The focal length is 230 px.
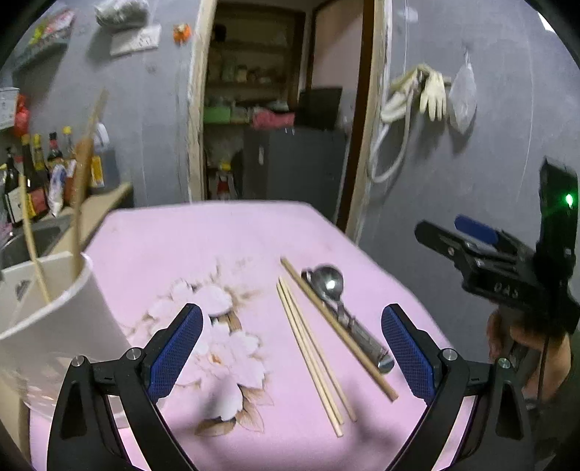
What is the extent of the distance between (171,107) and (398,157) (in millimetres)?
868

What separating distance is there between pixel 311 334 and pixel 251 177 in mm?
1313

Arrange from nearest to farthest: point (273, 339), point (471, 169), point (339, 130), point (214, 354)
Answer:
point (214, 354), point (273, 339), point (471, 169), point (339, 130)

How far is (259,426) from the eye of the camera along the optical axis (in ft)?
0.411

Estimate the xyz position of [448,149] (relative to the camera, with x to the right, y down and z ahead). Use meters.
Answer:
(0.579, -0.319, 0.636)

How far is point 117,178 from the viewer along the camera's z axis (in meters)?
0.549

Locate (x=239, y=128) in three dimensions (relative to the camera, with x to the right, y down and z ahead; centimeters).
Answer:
(-44.1, -94.6, 180.1)

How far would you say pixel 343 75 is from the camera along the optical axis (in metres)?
1.148

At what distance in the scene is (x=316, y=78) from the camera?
147.3 centimetres

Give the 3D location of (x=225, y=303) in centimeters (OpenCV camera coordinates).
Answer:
(-7.2, 7.6, 23.7)

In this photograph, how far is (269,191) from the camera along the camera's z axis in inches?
47.55

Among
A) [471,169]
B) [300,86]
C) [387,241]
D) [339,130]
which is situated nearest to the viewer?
[471,169]

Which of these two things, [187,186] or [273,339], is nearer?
[273,339]

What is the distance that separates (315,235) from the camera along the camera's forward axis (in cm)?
39.3

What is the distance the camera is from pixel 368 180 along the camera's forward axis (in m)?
0.951

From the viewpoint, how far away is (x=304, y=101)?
1.423 meters

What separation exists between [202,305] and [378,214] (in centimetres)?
99.1

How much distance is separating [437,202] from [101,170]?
1.146 metres

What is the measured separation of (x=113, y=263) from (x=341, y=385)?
1.111ft

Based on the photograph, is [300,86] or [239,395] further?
[300,86]

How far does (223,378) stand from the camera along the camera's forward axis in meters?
0.158

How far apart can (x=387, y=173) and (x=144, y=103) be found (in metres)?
0.954

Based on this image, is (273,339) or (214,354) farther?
(273,339)
